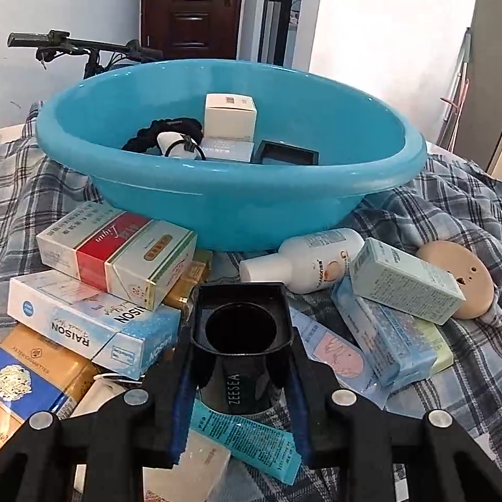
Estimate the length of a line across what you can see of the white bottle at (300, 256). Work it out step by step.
True size ≈ 3.7 cm
Edges: (297, 237), (308, 292)
Size in pixels = √((308 − 297)² + (292 − 237)²) = 56 px
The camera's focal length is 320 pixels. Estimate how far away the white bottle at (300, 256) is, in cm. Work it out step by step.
Distance from the camera = focal length × true size / size in pixels = 320 × 3.7 / 56 = 21.1 cm
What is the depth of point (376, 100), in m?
0.31
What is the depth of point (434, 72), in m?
1.38
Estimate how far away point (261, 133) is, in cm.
40.1
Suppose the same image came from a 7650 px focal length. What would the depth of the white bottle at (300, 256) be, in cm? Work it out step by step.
Distance from the camera = focal length × true size / size in pixels = 7650 × 3.7 / 56 = 505.4 cm
